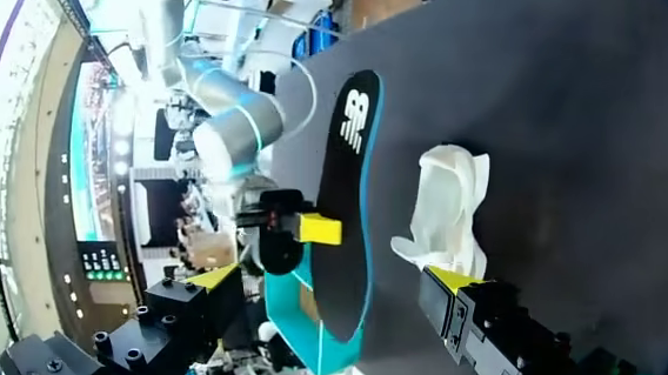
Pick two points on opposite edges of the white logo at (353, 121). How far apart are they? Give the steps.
Physical size ≈ 4.2 cm
Endpoints: (349, 144), (359, 94)
Size in pixels = √((359 - 349)² + (144 - 94)²) = 51 px
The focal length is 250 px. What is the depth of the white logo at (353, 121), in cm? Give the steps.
Depth = focal length · physical size / size in pixels = 250 · 4.2 / 51 = 20.6 cm
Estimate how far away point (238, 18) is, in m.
1.948
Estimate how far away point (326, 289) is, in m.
0.228
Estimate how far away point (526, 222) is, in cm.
28.8
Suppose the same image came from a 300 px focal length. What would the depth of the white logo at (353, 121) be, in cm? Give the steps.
Depth = focal length · physical size / size in pixels = 300 · 4.2 / 51 = 24.7 cm
